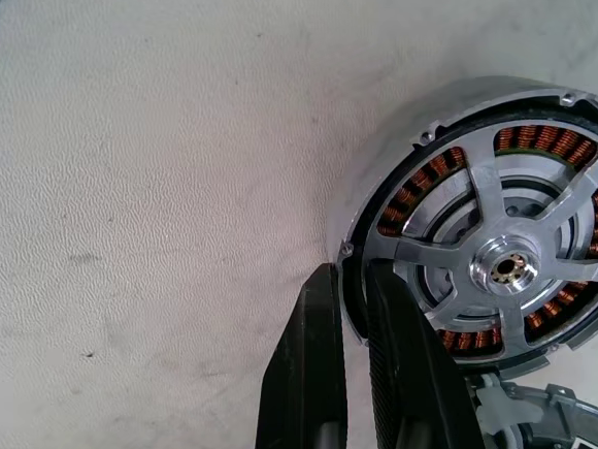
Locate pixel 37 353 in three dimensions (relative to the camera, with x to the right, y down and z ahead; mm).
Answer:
(-90, 44, 140)

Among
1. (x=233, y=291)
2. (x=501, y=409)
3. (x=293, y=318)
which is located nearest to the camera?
(x=293, y=318)

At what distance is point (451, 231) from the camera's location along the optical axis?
0.103 meters

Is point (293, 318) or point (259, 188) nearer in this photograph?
point (293, 318)

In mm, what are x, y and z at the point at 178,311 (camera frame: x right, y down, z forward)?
(-42, 30, 144)

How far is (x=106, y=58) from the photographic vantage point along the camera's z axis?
0.366ft

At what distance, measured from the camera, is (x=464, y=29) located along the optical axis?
0.414 ft

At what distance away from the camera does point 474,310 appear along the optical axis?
0.368ft

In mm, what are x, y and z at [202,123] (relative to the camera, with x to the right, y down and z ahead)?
(-29, -30, 122)

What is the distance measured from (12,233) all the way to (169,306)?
0.053 meters

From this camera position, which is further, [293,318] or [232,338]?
[232,338]

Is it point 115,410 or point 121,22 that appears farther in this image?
point 115,410

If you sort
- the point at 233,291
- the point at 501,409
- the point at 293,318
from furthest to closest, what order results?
the point at 233,291
the point at 501,409
the point at 293,318

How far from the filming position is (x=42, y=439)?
0.152 m

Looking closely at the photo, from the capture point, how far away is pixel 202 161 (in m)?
0.126

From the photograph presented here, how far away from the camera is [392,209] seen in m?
0.099

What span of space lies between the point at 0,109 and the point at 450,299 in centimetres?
13.3

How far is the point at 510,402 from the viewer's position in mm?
105

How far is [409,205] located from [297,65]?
56 mm

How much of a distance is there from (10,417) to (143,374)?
0.049 meters

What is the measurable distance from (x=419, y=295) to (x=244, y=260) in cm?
6.1

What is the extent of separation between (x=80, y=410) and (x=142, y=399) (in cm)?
2.2

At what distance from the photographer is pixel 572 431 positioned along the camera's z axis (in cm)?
10.4
